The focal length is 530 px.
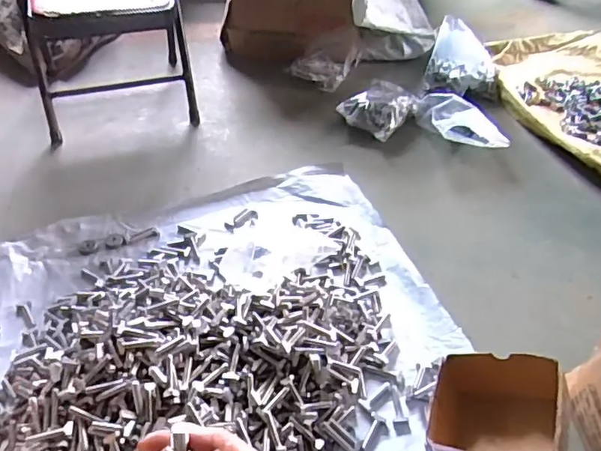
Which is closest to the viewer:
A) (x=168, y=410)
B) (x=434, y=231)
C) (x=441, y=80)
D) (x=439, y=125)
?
(x=168, y=410)

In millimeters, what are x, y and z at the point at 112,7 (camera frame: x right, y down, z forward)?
(-371, -432, 1046)

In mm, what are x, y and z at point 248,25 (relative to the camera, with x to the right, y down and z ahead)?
(-134, -514, 1362)

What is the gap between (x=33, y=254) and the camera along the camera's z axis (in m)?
0.926

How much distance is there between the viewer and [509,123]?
128.3 cm

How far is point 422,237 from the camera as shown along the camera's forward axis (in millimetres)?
1027

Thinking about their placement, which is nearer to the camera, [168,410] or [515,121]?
[168,410]

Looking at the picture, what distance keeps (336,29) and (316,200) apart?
0.565m

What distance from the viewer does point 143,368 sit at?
2.283ft

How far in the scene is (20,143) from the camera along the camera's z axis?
44.21 inches

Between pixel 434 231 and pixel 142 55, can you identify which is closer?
pixel 434 231

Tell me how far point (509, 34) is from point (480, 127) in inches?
26.16

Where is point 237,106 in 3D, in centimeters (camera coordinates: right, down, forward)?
(-15.6, -29.5, 130.6)

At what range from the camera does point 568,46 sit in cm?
148.5

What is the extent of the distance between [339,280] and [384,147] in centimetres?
42.5

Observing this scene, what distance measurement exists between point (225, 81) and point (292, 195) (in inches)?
19.16

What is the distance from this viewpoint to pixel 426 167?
1153 mm

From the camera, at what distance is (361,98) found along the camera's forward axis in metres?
1.206

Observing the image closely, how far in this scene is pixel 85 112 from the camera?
1.220 m

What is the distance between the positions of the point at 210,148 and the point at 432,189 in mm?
492

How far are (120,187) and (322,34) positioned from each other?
670mm

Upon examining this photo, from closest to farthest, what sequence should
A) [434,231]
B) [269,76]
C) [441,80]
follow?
[434,231] < [441,80] < [269,76]

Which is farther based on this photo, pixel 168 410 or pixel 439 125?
pixel 439 125
